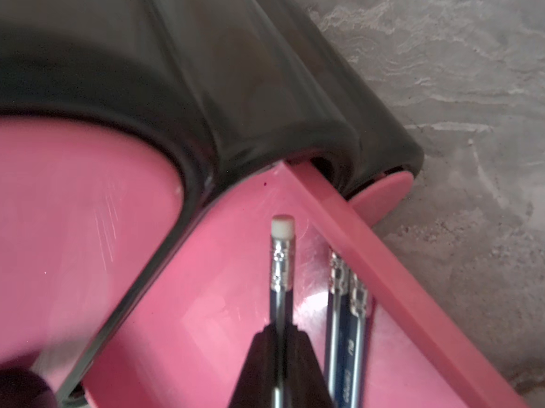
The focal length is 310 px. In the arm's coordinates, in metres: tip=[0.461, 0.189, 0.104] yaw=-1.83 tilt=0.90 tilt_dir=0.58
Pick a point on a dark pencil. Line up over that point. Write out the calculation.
Dark pencil: at (282, 267)
Where the gripper would land: (406, 288)
Error right in the image ≈ 0.006 m, ignoring height (the point only appears left of the landing spot because of the viewpoint)
Error up in the image ≈ 0.024 m
Image right, in the arm's axes = (cos(yaw), sin(yaw)) = (cos(-1.83), sin(-1.83)) = (-0.256, -0.967)
Image up, in the arm's axes = (-sin(yaw), cos(yaw)) = (0.967, -0.256)
Move = error right × image right + error up × image up = 0.006 × (-0.256, -0.967) + 0.024 × (0.967, -0.256) = (0.022, -0.012) m
Target = tip + move = (0.461, 0.189) + (0.022, -0.012) = (0.483, 0.177) m
Length of the move = √(0.022² + (-0.012)²) = 0.025 m
Lined up before moving (within 0.02 m)? 0.025 ≥ 0.02, so no
